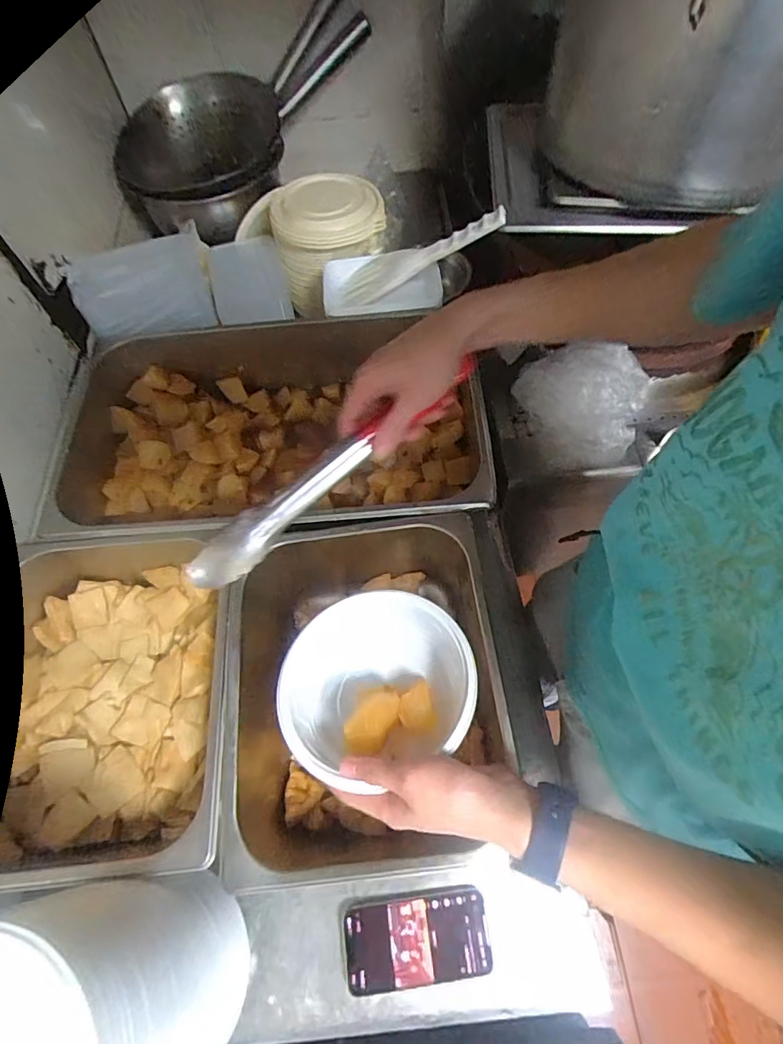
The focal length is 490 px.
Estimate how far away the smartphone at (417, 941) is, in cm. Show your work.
Opposite edges: (344, 951), (487, 929)
Physical size across the line of sight ≈ 14.1 cm
Size in the image = sqrt((487 - 344)^2 + (951 - 929)^2) = 145 px
Depth = focal length * physical size / size in the image = 490 * 14.1 / 145 = 47.6 cm
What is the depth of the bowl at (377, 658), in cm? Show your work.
Opposite edges: (376, 591), (376, 796)
Physical size across the line of sight ≈ 18.4 cm
Size in the image = 796 - 591 = 205 px
Depth = focal length * physical size / size in the image = 490 * 18.4 / 205 = 44.0 cm
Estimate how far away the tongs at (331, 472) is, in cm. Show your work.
Opposite edges: (211, 590), (450, 393)
Physical size across the line of sight ≈ 27.1 cm
Size in the image = sqrt((450 - 211)^2 + (590 - 393)^2) = 310 px
Depth = focal length * physical size / size in the image = 490 * 27.1 / 310 = 42.8 cm
